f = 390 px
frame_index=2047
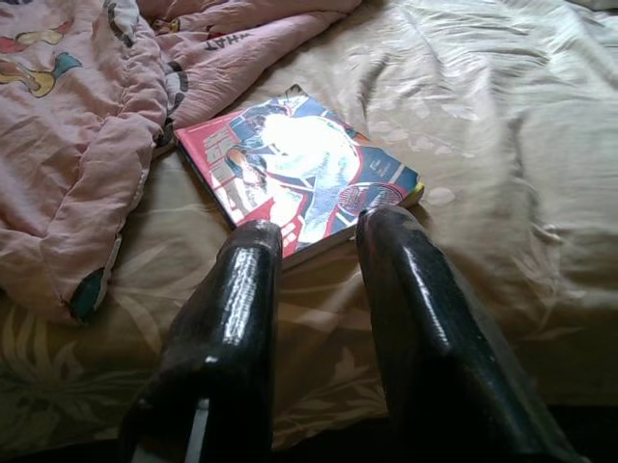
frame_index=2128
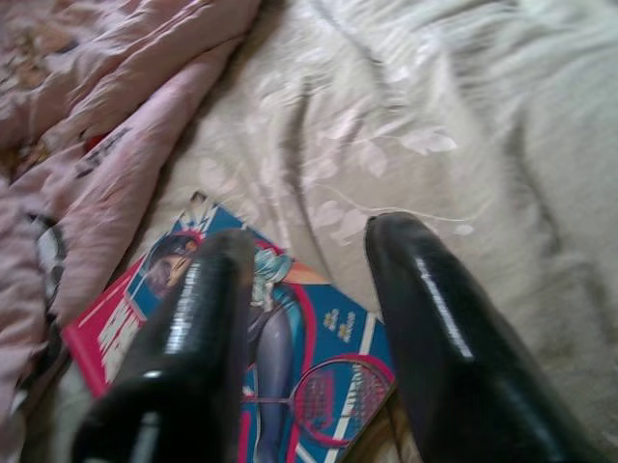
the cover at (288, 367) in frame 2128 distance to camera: 21 centimeters
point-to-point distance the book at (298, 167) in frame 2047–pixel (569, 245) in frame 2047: 23 centimeters
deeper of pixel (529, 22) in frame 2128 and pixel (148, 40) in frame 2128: pixel (148, 40) in frame 2128
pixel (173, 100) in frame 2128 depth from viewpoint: 40 centimeters
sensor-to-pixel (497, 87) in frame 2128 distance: 29 centimeters
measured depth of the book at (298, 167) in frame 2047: 35 centimeters
